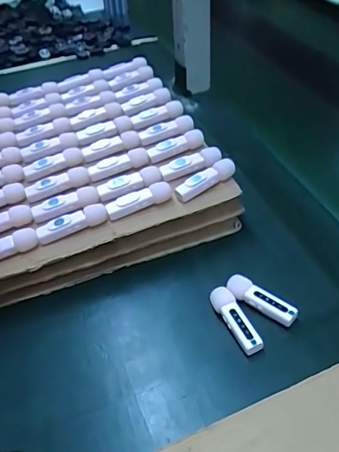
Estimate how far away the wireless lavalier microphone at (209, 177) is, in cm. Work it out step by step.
Edge pixels: (176, 196), (234, 164)
Physical size parallel to the image plane ≈ 6.5 cm
Size in pixels = sqrt((234 - 176)^2 + (196 - 164)^2) = 66 px
Focal length ≈ 430 px
Distance from the camera = focal length * physical size / size in pixels = 430 * 6.5 / 66 = 42.3 cm
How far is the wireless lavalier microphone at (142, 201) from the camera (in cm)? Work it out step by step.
Edge pixels: (107, 212), (170, 188)
Physical size parallel to the image plane ≈ 6.5 cm
Size in pixels = sqrt((170 - 107)^2 + (212 - 188)^2) = 67 px
Distance from the camera = focal length * physical size / size in pixels = 430 * 6.5 / 67 = 41.7 cm
